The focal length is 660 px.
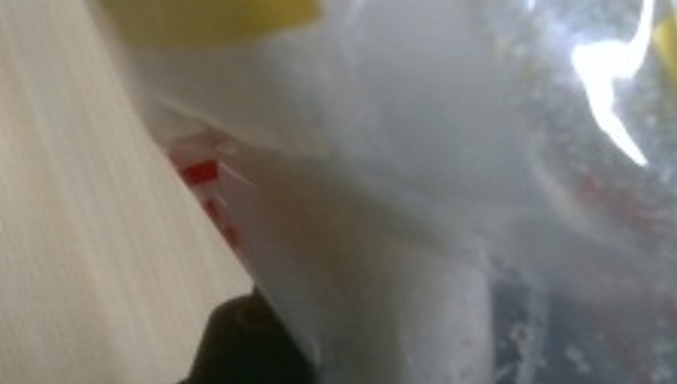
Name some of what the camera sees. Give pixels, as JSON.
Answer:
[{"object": "bag", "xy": [457, 107]}]

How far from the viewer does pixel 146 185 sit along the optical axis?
22.1 centimetres

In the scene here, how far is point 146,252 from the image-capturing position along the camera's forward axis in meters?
0.21

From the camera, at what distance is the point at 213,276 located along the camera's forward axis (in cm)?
22.1

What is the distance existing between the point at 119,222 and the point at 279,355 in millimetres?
148

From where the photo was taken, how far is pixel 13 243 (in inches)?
7.01

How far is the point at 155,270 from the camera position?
0.21 meters

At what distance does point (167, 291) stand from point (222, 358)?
0.466 feet

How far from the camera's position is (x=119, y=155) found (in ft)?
0.72

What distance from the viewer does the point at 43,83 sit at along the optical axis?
0.21 meters

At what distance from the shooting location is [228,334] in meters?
0.07

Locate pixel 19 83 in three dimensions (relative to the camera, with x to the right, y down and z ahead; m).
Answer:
(-0.100, -0.034, 0.205)

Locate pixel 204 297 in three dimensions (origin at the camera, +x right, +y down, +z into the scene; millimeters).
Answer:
(-43, 34, 214)
